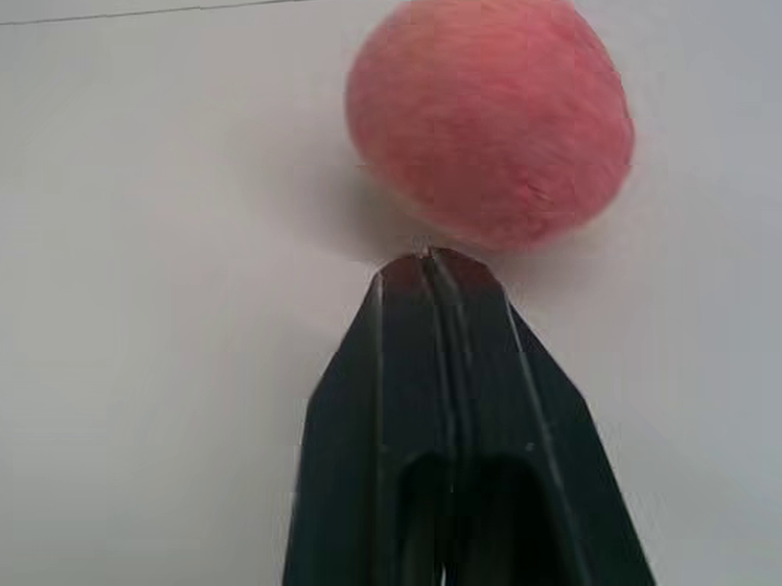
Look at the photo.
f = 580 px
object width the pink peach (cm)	5.6
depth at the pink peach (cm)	11.4
